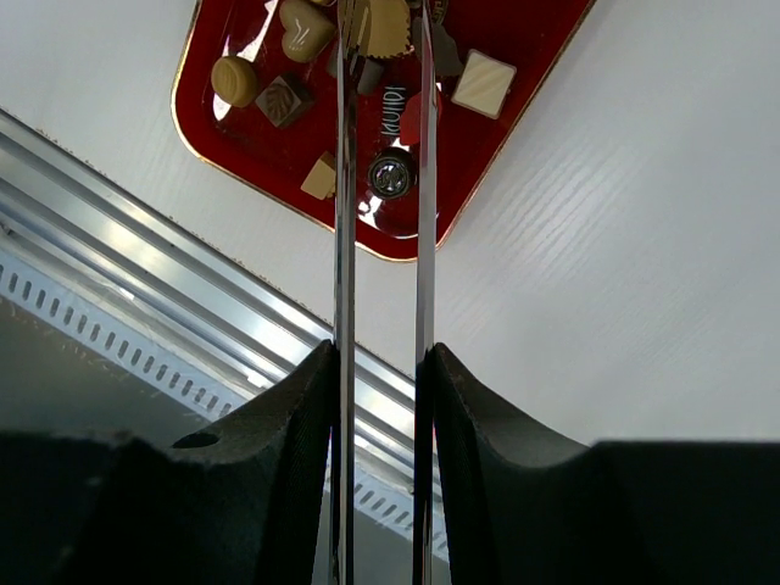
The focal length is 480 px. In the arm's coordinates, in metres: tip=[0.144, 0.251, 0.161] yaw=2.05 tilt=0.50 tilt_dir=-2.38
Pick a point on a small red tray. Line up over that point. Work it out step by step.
Small red tray: pixel (524, 33)
Where the gripper would land: (424, 227)
Gap right in the picture ≈ 0.046 m
Gap up in the picture ≈ 0.102 m
Picture right, in the arm's axes = (cos(yaw), sin(yaw)) = (cos(2.05), sin(2.05)) = (-0.461, 0.887)
Picture up, in the arm's axes = (-sin(yaw), cos(yaw)) = (-0.887, -0.461)
Move = gap right · picture right + gap up · picture up = 0.046 · (-0.461, 0.887) + 0.102 · (-0.887, -0.461) = (-0.112, -0.006) m
Target = tip + move = (0.144, 0.251) + (-0.112, -0.006) = (0.032, 0.245) m
Distance to move = √((-0.112)² + (-0.006)²) = 0.112 m
Lined up before moving (within 0.02 m)? 0.112 ≥ 0.02, so no
